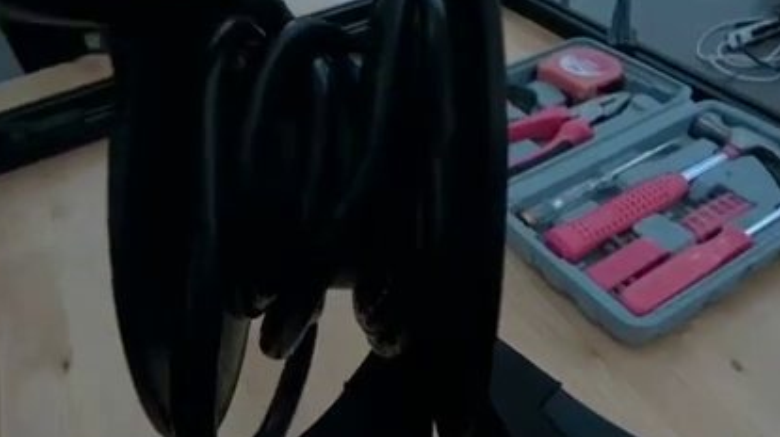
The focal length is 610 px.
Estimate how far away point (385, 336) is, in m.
0.087
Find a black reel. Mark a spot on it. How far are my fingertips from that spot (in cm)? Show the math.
Where the fingertips would meet: pixel (436, 332), depth ≈ 10.9 cm
Black reel: pixel (309, 151), depth ≈ 8.7 cm
Forward = object depth − fingertip depth = 8.7 − 10.9 = -2.2 cm
Right of the fingertips ≈ -2.0 cm
Down from the fingertips ≈ -2.9 cm
Distance = √(forward² + right² + down²) = √((-2.2)² + (-2.0)² + (-2.9)²) = 4.2 cm
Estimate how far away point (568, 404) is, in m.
0.070
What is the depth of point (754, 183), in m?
0.384
